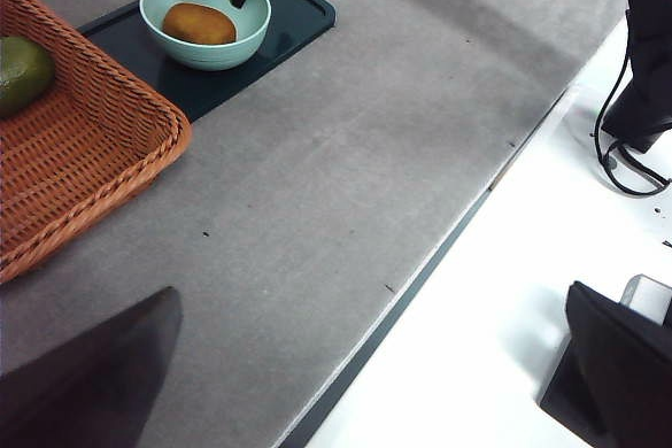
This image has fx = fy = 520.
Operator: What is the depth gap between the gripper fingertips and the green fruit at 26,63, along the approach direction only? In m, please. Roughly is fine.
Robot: 0.33 metres
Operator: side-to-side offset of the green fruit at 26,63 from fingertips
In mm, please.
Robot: 288 millimetres to the left
